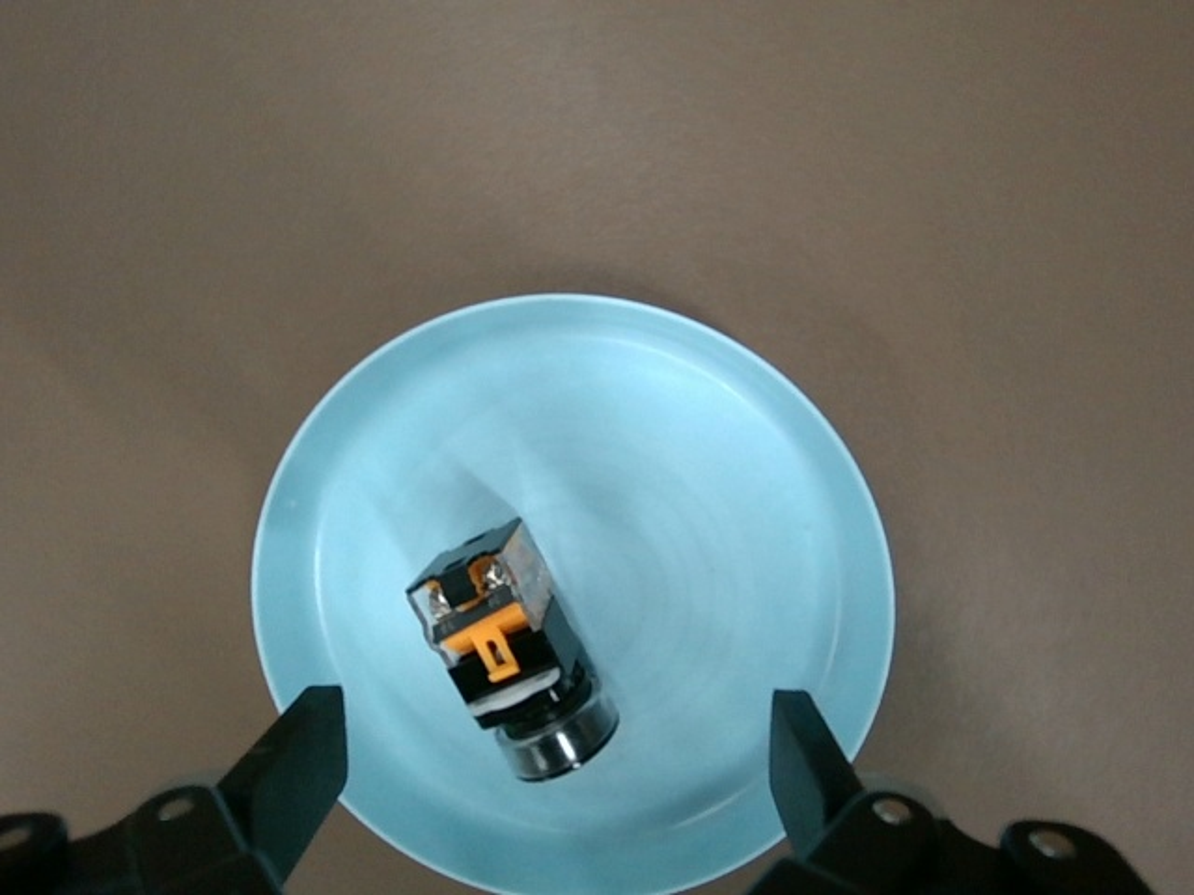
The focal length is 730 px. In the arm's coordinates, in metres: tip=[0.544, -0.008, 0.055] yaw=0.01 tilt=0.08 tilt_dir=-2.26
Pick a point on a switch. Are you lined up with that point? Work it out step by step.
Switch: at (506, 644)
Spot straight below the gripper: (571, 666)
Error right in the picture: about -0.017 m
Error up in the picture: about 0.008 m
Picture right, in the arm's axes = (cos(yaw), sin(yaw)) = (cos(0.01), sin(0.01)) = (1.000, 0.010)
Picture up, in the arm's axes = (-sin(yaw), cos(yaw)) = (-0.010, 1.000)
Move = error right * picture right + error up * picture up = -0.017 * (1.000, 0.010) + 0.008 * (-0.010, 1.000) = (-0.017, 0.008) m
New position = tip + move = (0.544, -0.008) + (-0.017, 0.008) = (0.527, 0.000) m
Length of the move = sqrt((-0.017)^2 + 0.008^2) = 0.019 m
Lined up (within 0.02 m)? 0.019 < 0.02, so yes
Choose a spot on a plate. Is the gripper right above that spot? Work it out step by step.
Plate: at (747, 506)
Spot straight below the gripper: (571, 666)
Error right in the picture: about 0.050 m
Error up in the picture: about 0.038 m
Picture right, in the arm's axes = (cos(yaw), sin(yaw)) = (cos(0.01), sin(0.01)) = (1.000, 0.010)
Picture up, in the arm's axes = (-sin(yaw), cos(yaw)) = (-0.010, 1.000)
Move = error right * picture right + error up * picture up = 0.050 * (1.000, 0.010) + 0.038 * (-0.010, 1.000) = (0.050, 0.038) m
New position = tip + move = (0.544, -0.008) + (0.050, 0.038) = (0.594, 0.030) m
Length of the move = sqrt(0.050^2 + 0.038^2) = 0.063 m
Lined up (within 0.02 m)? 0.063 >= 0.02, so no
